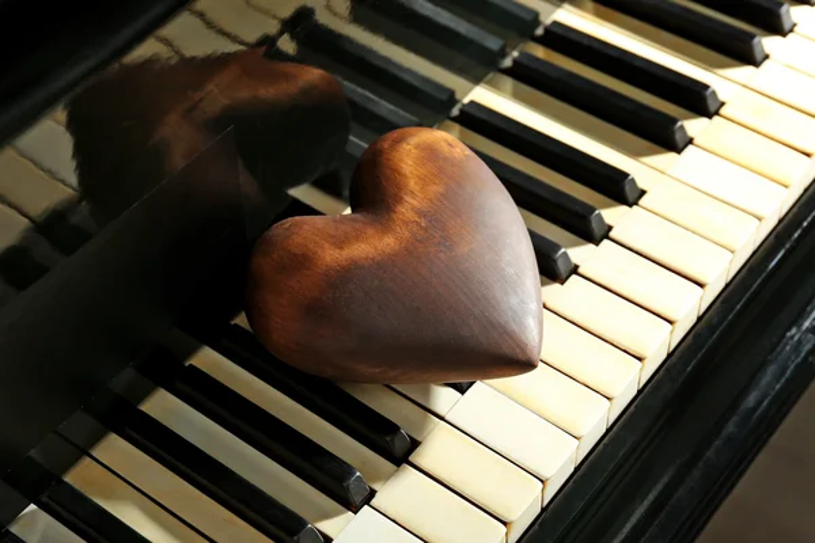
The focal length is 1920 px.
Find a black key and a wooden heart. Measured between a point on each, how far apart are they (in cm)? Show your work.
Black key: pixel (261, 431), depth ≈ 71.7 cm
Wooden heart: pixel (402, 274), depth ≈ 69.4 cm
Offset in the image plane ≈ 7.9 cm
Depth offset = 71.7 − 69.4 = 2.3 cm
Distance = √(offset in the image plane² + depth offset²) = √(7.9² + 2.3²) = 8.2 cm
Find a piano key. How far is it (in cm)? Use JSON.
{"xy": [662, 159], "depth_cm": 82.7}
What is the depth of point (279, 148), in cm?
74.8
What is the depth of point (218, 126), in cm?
70.2
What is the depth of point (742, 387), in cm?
77.2
